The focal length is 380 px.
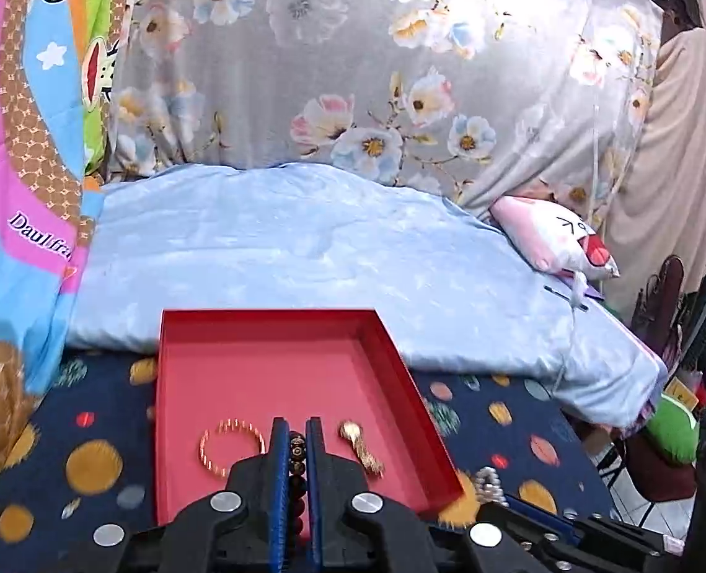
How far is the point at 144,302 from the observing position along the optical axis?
1.395 ft

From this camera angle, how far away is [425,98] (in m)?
1.050

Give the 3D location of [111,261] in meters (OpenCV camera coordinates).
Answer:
(-0.357, -0.047, 0.487)

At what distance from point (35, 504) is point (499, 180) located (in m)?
1.377

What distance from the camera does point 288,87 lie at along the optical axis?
0.980 m

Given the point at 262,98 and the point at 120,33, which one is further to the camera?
the point at 262,98

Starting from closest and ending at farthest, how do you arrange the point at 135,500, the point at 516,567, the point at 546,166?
the point at 516,567, the point at 135,500, the point at 546,166

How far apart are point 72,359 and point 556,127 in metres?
1.403

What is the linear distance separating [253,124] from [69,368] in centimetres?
90.1

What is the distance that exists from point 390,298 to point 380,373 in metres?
0.197

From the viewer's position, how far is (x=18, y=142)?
40.5cm

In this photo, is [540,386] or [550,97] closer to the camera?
[540,386]

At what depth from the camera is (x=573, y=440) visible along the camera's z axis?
1.457 feet

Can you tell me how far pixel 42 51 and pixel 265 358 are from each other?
706mm

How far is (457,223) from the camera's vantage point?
1172 millimetres

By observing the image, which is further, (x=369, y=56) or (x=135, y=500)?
(x=369, y=56)

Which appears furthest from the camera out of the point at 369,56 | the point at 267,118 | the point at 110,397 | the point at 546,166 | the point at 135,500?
the point at 546,166

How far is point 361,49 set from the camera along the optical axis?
93.8 cm

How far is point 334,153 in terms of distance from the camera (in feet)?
3.740

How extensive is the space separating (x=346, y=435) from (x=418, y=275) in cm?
43.0

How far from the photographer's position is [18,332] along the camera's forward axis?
10.88 inches

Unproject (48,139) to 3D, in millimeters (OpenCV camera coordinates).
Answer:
(-506, -277, 467)

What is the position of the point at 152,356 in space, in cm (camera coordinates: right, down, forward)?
(-23.2, 7.9, 39.3)
